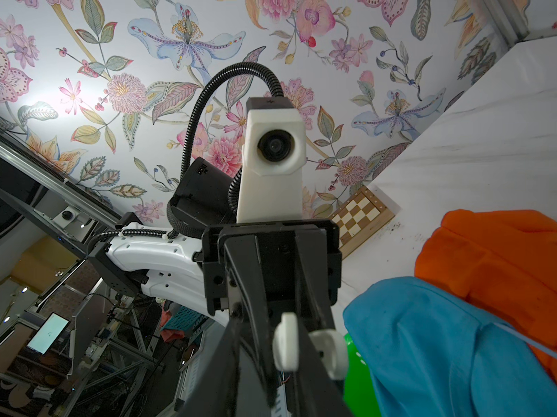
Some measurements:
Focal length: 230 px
what depth is the surface at <235, 237> at
=> 0.145 meters
Depth reading at the surface at <381, 203>?
=> 0.529 meters
What distance separates the surface at <484, 126> from the camera?
=> 0.479 meters
I'm checking: the surface at <30, 93> further than 0.94 meters from the camera? Return a boolean.
=> false
How far does the surface at <484, 126> sit from the surface at <381, 203>?
=> 0.229 meters
Which is nearer to the camera, would you say: the surface at <476, 20> or the surface at <431, 291>?
=> the surface at <431, 291>
Estimate how far from the lens the surface at <447, 364> is.
=> 0.236 meters
